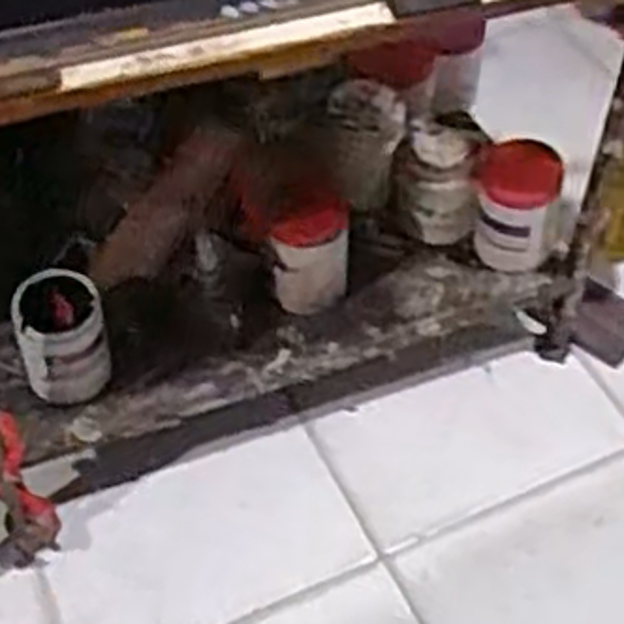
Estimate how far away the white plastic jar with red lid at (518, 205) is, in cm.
151.7
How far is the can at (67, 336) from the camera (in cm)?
141.7
